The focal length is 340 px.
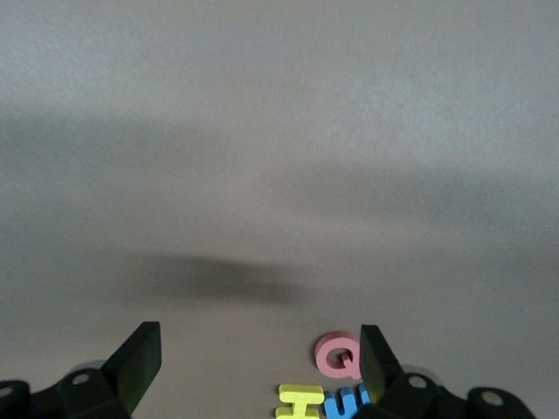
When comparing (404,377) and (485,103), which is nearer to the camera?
(404,377)

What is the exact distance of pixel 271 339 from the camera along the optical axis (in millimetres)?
233

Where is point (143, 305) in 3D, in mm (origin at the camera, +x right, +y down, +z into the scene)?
(-91, 60, 220)

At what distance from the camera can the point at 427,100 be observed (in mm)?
200

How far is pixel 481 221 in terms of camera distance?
221 millimetres

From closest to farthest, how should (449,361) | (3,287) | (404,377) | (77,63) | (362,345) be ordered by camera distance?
(404,377), (362,345), (77,63), (3,287), (449,361)

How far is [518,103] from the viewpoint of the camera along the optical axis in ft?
0.667

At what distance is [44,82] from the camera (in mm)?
185

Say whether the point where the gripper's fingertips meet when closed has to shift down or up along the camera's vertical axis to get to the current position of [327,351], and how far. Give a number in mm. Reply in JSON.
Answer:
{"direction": "down", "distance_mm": 32}

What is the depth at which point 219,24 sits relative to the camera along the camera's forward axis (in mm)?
183

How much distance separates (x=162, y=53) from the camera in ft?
0.606

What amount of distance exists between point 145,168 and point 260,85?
83 mm

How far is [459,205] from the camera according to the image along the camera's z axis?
0.217 metres

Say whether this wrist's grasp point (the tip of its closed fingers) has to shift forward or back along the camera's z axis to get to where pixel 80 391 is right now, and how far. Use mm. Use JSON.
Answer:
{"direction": "back", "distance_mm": 67}

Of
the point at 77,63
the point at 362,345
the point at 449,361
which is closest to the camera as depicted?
the point at 362,345

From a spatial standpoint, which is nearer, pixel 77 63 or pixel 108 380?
pixel 108 380

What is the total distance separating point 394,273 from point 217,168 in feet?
0.441

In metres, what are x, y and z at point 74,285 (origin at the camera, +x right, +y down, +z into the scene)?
(-0.132, 0.046, 0.214)

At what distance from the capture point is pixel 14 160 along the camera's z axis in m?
0.193

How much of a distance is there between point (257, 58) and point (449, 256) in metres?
0.175

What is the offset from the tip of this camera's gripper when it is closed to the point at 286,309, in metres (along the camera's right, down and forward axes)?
(0.013, 0.003, 0.063)

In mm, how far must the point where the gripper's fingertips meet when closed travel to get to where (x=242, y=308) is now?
63

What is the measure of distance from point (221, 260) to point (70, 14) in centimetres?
15.9

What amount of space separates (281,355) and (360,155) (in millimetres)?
146

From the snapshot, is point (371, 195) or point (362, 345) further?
point (371, 195)

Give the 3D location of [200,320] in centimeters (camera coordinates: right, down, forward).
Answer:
(-5.5, 7.2, 22.6)
